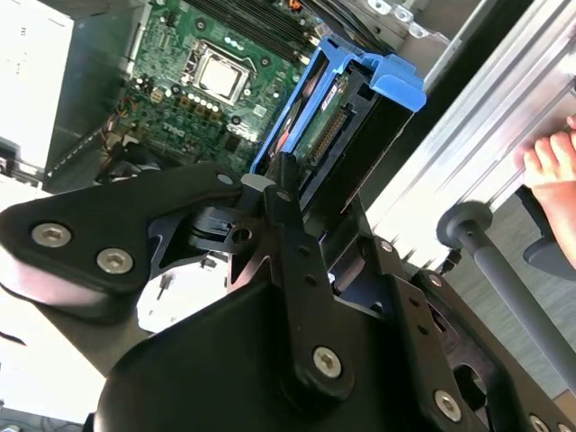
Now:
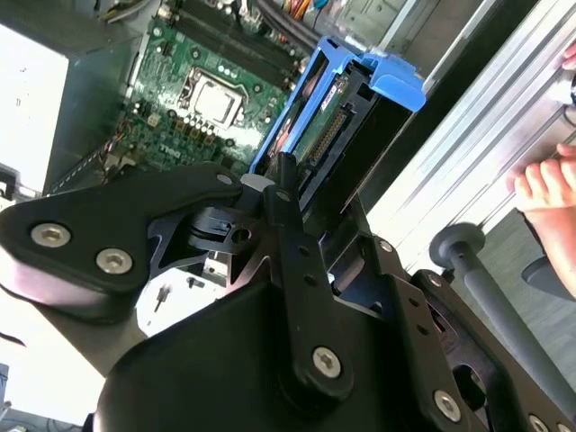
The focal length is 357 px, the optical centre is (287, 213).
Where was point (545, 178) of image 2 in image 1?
[556, 151]
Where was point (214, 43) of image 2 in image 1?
[220, 13]
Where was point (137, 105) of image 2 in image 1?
[139, 81]
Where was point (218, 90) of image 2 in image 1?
[224, 63]
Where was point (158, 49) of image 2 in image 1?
[162, 19]
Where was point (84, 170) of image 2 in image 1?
[85, 147]
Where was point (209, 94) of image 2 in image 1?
[215, 68]
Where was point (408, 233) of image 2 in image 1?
[414, 214]
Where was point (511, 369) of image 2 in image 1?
on the gripper
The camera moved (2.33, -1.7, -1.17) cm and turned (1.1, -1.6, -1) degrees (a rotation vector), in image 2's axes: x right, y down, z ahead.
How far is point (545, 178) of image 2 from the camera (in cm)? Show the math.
Match in image 1: (556, 151)
Lens distortion: small
With the camera's turn undone = (556, 151) rotated by (-1.1, 1.6, 1) degrees = (572, 162)
Shift in x = 572 − 545 = 27 px
Pixels from centre = 572 − 287 = 285 px
Depth = (focal length × move right − pixels from centre × move ahead) ÷ shift = (357 × 2.33 − 285 × (-1.17)) ÷ 27 = (831.81 − (-333.45)) ÷ 27 = 1165.26 ÷ 27 = 43.2 cm
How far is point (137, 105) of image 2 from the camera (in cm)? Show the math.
Match in image 1: (139, 81)
Lens distortion: small
With the camera's turn undone = (139, 81) rotated by (-1.1, 1.6, 1) degrees = (154, 88)
Shift in x = 154 − 137 = 17 px
Pixels from centre = 154 − 287 = -133 px
Depth = (focal length × move right − pixels from centre × move ahead) ÷ shift = (357 × 2.33 − (-133) × (-1.17)) ÷ 17 = (831.81 − 155.61) ÷ 17 = 676.2 ÷ 17 = 39.8 cm
